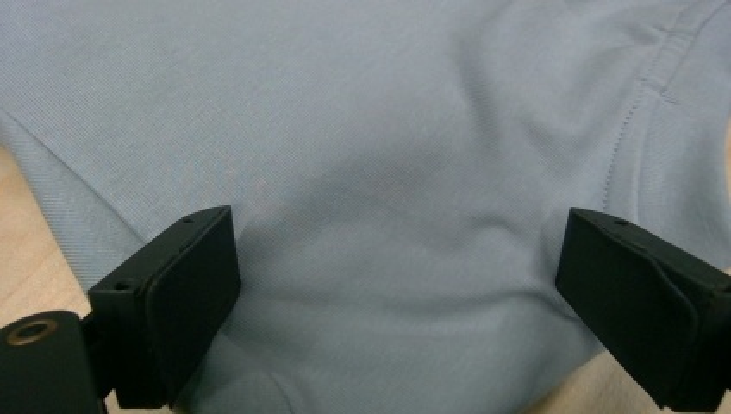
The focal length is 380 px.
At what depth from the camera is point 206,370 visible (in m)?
0.087

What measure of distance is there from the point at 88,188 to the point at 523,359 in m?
0.120

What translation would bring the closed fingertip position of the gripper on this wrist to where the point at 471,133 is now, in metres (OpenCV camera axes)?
(0.027, -0.033, 0.015)

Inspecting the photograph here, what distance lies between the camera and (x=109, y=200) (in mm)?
98

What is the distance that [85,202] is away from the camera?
0.097m

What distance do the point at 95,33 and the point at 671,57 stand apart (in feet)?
0.730

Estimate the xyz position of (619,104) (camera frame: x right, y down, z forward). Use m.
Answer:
(0.093, -0.038, 0.136)

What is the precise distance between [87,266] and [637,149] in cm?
17.2

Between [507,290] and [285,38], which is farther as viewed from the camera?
[285,38]

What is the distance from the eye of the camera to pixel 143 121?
0.124m

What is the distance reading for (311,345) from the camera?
3.58 inches

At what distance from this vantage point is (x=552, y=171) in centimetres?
11.9

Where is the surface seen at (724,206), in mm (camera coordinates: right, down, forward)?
(111, 0, 115)

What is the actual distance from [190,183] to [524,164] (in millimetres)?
100

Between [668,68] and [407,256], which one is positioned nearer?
[407,256]

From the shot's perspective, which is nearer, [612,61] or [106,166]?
[106,166]

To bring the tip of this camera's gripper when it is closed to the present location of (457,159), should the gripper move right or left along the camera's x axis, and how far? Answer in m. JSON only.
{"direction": "right", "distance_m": 0.019}

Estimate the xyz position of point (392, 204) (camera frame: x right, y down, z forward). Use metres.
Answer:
(0.008, -0.001, 0.107)

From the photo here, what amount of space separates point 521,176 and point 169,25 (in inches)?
5.35

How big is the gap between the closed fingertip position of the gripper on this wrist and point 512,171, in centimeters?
4.1

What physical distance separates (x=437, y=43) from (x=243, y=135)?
0.082 metres

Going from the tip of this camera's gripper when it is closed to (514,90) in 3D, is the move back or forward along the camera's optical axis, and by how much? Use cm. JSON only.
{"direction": "forward", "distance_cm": 2.7}

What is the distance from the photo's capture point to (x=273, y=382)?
3.44 inches

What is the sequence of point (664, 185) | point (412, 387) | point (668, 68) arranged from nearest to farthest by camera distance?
point (412, 387) < point (664, 185) < point (668, 68)

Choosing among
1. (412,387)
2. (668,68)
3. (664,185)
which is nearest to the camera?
(412,387)

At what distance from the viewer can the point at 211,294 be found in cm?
8.0

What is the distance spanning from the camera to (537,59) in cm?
14.8
